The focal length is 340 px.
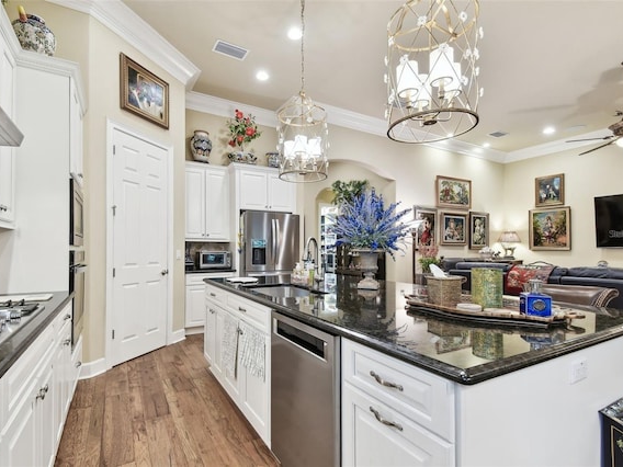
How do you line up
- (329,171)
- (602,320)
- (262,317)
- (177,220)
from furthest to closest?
(329,171), (177,220), (262,317), (602,320)

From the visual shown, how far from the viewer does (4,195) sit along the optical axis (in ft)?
6.56

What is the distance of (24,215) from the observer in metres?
2.21

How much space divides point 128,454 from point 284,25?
3.91 m

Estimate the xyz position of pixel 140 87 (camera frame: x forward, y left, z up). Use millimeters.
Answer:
(3711, 1906, 1633)

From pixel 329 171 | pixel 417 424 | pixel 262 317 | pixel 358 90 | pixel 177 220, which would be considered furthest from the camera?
pixel 329 171

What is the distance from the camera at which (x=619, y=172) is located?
6646mm

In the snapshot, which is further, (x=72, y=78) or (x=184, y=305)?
(x=184, y=305)

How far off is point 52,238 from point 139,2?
2.45m

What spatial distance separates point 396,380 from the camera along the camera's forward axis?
1121 mm

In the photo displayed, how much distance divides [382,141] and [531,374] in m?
5.83

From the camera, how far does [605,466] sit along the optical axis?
54.4 inches

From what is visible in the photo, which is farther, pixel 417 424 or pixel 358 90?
pixel 358 90

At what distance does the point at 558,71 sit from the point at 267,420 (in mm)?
5348

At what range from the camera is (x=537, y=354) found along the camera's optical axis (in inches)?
42.2

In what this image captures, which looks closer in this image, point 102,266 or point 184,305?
point 102,266

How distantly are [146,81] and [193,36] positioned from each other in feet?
2.41

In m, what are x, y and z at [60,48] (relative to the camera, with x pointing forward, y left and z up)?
(3.02, 2.30, 1.69)

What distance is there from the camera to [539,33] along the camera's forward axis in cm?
372

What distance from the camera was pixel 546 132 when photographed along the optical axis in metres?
6.84

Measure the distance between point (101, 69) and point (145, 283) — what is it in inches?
87.8

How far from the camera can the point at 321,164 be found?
3633 mm

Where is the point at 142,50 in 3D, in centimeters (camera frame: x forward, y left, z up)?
(373, 190, 204)
